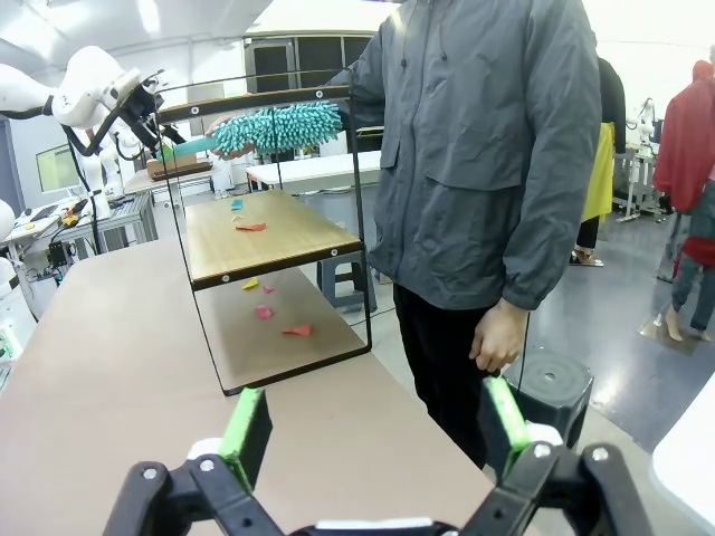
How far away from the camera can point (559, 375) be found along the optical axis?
43.44 inches

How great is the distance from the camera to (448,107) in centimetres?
55.2

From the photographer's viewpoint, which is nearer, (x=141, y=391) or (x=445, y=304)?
(x=141, y=391)

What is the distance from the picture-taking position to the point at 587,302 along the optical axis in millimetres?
2234

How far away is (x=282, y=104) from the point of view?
383 mm

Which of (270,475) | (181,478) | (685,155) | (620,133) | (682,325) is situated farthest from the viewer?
(620,133)

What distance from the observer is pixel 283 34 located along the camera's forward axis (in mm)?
5521

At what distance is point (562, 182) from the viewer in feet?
1.55

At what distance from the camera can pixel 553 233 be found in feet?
1.62

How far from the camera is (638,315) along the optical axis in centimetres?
200.3

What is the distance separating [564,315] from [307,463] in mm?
2142

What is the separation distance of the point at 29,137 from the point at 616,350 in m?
6.50

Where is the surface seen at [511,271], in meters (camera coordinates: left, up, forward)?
(-0.215, 0.010, 0.536)

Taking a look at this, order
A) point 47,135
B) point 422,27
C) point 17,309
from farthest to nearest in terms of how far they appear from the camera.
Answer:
point 47,135, point 17,309, point 422,27

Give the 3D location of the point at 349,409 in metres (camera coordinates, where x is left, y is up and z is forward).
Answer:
(0.010, -0.151, 0.451)

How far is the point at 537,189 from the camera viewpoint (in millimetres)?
492

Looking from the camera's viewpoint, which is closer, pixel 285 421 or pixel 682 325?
pixel 285 421

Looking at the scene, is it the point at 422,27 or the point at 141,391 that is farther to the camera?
the point at 422,27

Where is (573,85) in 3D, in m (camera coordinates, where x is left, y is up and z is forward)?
(-0.280, 0.251, 0.426)

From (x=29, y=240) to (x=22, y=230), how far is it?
83mm

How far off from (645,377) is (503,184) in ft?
5.30

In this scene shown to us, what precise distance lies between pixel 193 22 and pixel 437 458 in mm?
5676

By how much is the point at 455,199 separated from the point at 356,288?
76.86 inches
